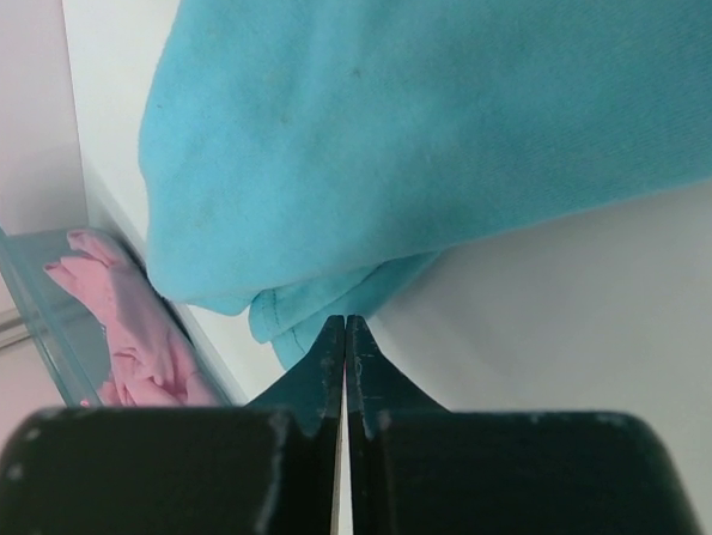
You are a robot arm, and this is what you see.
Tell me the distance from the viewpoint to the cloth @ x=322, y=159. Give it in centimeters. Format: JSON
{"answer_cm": 11.6}
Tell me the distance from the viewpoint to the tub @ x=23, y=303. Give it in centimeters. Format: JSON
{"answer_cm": 43.4}
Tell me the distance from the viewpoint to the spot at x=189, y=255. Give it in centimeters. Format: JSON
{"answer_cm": 15.4}
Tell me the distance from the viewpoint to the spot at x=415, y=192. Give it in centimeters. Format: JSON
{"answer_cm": 10.7}
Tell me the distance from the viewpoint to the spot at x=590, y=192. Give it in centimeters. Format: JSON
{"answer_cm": 8.8}
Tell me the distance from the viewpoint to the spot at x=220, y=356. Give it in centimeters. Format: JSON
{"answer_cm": 30.7}
